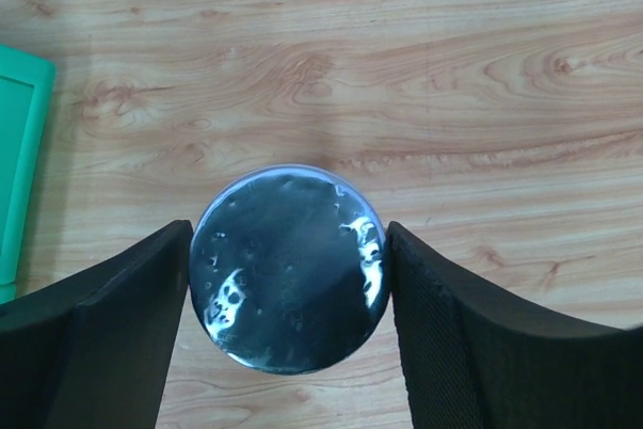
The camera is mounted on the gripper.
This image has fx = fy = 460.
(1) What is the separation between the fingertips and the silver-lidded jar, in mm?
Solution: 27
